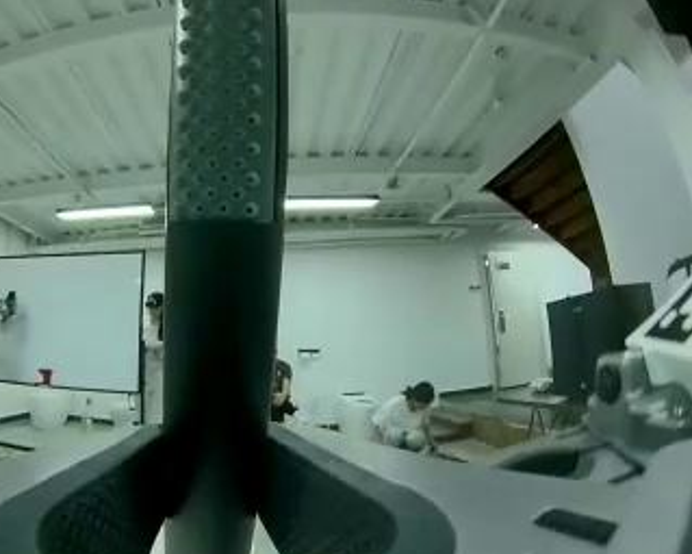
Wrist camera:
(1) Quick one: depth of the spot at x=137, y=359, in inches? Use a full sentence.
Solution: Looking through the camera, the spot at x=137, y=359 is about 72.8 inches away.
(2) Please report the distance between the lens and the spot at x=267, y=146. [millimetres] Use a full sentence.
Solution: The distance from the camera to the spot at x=267, y=146 is 89 millimetres.
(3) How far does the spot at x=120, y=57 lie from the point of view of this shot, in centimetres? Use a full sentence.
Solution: The distance from the camera to the spot at x=120, y=57 is 173.4 centimetres.
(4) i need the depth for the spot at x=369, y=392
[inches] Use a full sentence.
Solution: The range from the camera to the spot at x=369, y=392 is 208.7 inches.
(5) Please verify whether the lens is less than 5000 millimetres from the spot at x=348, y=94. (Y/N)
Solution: Y
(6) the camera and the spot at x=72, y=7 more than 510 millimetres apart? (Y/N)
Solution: Y
